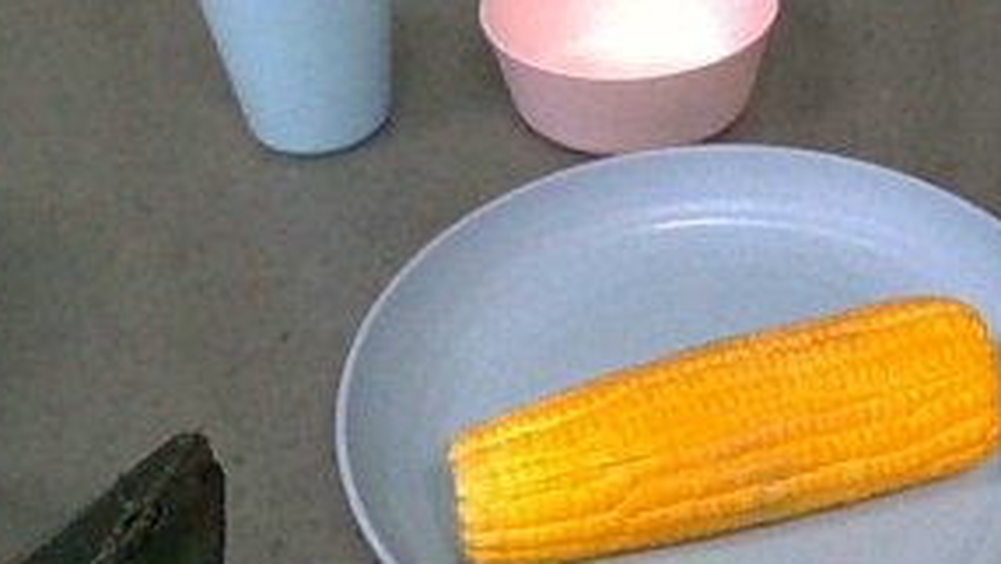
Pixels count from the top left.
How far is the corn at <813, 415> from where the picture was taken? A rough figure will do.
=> 368 millimetres or so.
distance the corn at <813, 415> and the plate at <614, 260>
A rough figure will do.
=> It's about 128 millimetres.
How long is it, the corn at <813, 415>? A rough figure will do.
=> Best guess, 149 millimetres.
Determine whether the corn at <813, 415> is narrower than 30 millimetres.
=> No
